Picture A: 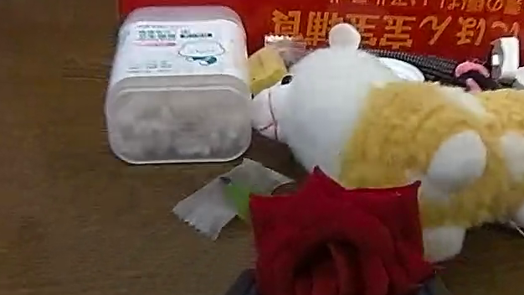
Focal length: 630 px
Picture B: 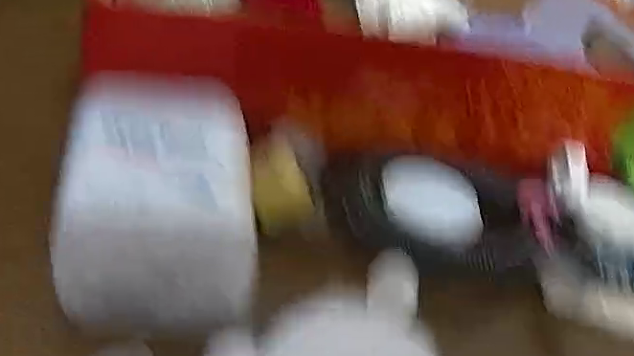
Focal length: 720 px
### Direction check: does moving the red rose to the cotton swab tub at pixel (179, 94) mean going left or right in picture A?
left

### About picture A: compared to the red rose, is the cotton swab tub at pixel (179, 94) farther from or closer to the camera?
farther

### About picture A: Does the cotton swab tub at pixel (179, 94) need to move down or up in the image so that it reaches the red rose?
down

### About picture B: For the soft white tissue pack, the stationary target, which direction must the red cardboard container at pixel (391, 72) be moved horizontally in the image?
left

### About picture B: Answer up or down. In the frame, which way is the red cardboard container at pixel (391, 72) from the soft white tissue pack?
up

